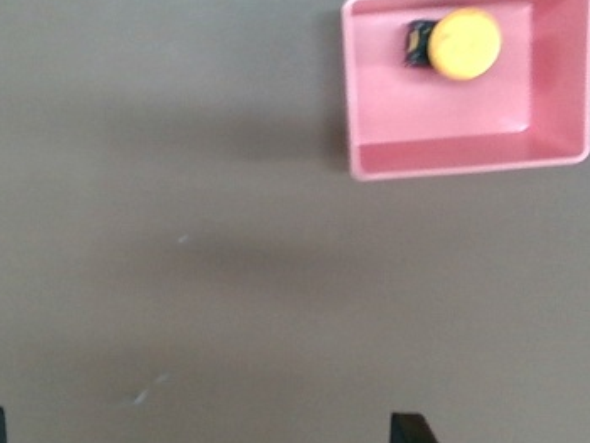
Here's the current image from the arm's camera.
Left or right: which direction should I push the yellow button located at (466, 37) to close its gap with the photo's centre line?
[A] left
[B] right
A
Would a leftward sideways sweep of the gripper, in the camera's view, be the direction that could clip the yellow button located at (466, 37)?
[A] no
[B] yes
A
